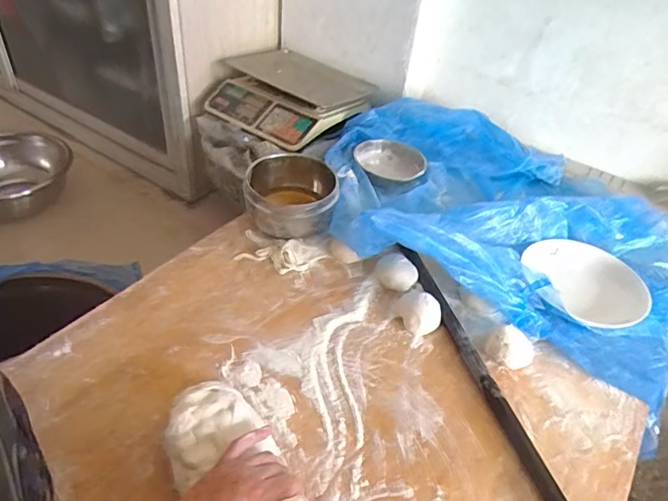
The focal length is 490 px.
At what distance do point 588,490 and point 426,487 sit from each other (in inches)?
7.42

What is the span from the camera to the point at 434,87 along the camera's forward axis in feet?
4.087

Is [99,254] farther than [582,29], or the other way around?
[99,254]

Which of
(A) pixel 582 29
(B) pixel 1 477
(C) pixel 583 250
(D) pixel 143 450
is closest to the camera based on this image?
(B) pixel 1 477

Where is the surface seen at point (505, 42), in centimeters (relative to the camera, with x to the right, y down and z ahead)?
(38.6, -46.8, 109.2)

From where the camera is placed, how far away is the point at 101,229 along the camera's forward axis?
1.375m

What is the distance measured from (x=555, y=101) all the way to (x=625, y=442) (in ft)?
2.600

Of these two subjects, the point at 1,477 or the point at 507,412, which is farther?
the point at 507,412

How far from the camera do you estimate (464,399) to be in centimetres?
62.2

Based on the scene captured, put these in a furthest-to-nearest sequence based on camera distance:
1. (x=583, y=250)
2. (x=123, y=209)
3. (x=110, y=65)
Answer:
(x=110, y=65) → (x=123, y=209) → (x=583, y=250)

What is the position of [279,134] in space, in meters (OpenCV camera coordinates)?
(-0.121, -0.256, 1.072)

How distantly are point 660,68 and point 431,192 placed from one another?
55.4 cm

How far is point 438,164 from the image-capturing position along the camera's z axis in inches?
39.55

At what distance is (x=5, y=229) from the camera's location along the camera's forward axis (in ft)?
4.546

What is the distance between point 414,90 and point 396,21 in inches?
6.96

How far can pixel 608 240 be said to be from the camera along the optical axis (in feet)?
2.878

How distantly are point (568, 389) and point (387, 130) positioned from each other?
0.646 m

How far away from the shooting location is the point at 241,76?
1209 mm

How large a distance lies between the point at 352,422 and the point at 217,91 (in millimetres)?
886

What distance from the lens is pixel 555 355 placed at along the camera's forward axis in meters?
0.694

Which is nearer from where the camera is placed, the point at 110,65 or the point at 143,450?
the point at 143,450

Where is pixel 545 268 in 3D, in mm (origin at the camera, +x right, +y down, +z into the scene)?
(354, 31, 813)

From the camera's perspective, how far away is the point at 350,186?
842 mm
